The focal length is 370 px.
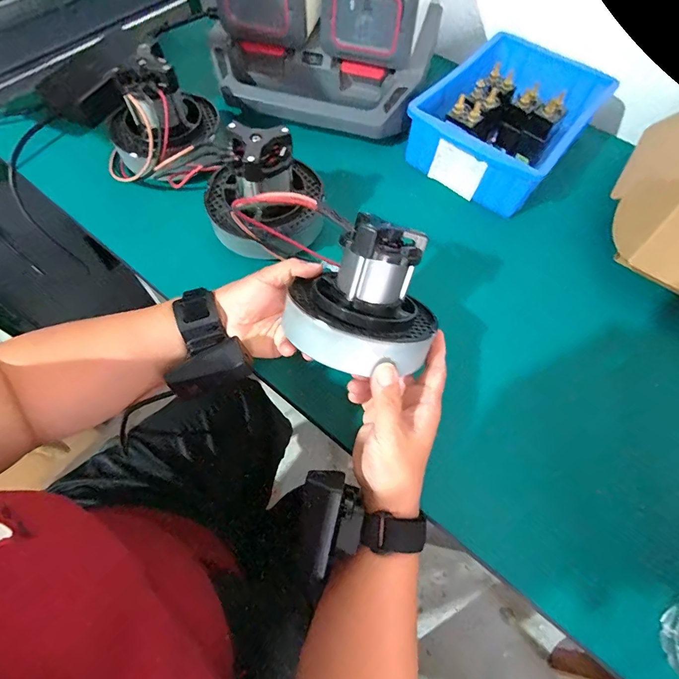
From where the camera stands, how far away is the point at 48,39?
54.8 centimetres

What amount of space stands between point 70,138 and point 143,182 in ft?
0.44

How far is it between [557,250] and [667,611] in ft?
1.15

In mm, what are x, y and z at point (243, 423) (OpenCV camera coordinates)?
(-152, 133, 593)

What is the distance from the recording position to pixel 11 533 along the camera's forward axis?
0.19 m

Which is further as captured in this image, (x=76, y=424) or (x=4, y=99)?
(x=4, y=99)

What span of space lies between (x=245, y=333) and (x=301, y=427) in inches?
31.11

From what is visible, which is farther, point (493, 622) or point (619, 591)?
point (493, 622)

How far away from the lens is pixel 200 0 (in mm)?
692

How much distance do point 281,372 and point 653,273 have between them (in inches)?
15.36

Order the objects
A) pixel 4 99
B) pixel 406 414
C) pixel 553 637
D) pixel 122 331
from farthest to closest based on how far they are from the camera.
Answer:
1. pixel 553 637
2. pixel 4 99
3. pixel 122 331
4. pixel 406 414

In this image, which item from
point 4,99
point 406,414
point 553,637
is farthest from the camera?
point 553,637

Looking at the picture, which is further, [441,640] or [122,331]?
[441,640]

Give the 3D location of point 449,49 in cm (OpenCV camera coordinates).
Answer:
(16.9, -44.6, 57.5)

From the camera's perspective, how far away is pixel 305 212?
0.40 meters

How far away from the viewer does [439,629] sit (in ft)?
2.94

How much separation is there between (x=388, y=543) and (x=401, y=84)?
50.5 centimetres

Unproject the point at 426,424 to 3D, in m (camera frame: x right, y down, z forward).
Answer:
(0.066, 0.065, 0.283)

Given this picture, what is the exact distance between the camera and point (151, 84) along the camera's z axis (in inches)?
15.75

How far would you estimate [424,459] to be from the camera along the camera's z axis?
11.29 inches

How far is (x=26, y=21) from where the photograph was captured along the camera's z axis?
1.689 feet

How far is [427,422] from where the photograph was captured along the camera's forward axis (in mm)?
284

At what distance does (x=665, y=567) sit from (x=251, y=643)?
0.34 metres
